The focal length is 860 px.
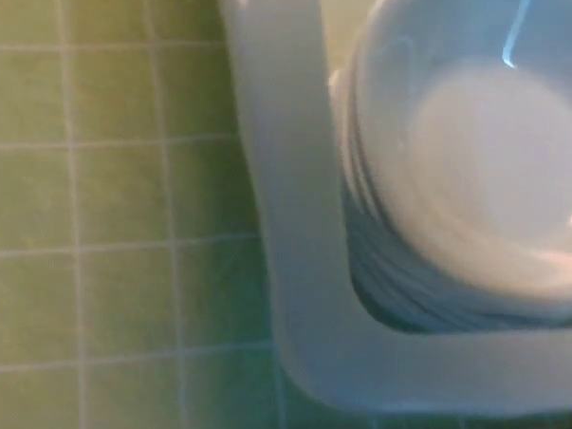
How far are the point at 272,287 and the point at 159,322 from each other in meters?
0.120

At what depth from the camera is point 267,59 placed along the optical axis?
0.276m

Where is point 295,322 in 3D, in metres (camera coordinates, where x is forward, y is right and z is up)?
(0.245, 0.003, -0.031)

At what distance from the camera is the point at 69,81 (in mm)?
386

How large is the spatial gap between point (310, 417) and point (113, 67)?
17.7 centimetres

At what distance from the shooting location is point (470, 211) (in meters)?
0.314

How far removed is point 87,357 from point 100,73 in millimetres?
127

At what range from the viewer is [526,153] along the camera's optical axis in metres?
0.331

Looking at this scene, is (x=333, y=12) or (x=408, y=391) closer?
(x=408, y=391)

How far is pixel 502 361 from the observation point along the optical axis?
0.248 metres

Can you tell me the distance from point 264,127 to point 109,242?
125 mm

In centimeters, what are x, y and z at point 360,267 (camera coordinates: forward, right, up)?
(31.0, 2.7, -1.9)

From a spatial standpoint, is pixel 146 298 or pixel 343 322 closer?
pixel 343 322

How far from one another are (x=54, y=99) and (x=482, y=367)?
228 millimetres

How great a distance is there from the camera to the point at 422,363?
0.245m

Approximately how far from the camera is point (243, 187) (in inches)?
15.01

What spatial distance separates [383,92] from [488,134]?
0.047 m

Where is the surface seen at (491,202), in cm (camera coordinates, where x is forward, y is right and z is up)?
(31.8, 7.7, 0.4)

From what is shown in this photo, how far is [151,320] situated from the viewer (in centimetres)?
35.7

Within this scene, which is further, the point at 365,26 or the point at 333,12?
the point at 333,12

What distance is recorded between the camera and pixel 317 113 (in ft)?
0.886
